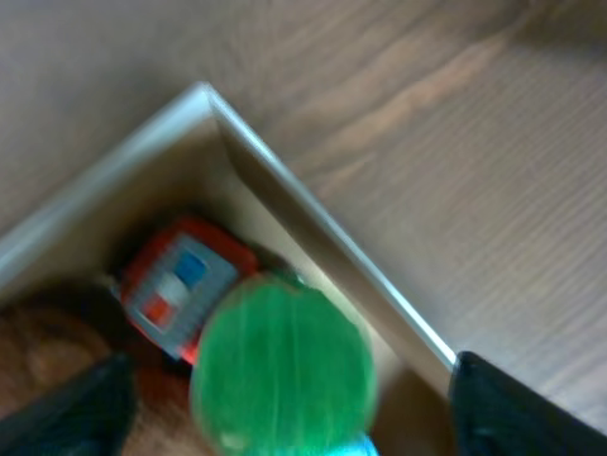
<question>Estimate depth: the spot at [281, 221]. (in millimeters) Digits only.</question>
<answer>225</answer>
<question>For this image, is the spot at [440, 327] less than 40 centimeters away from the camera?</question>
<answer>Yes</answer>
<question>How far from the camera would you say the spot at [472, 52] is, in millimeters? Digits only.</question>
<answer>249</answer>
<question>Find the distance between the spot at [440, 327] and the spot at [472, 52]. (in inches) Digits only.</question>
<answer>6.4</answer>
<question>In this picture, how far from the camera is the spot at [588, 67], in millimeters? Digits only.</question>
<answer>251</answer>
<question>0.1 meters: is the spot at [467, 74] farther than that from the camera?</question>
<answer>Yes</answer>
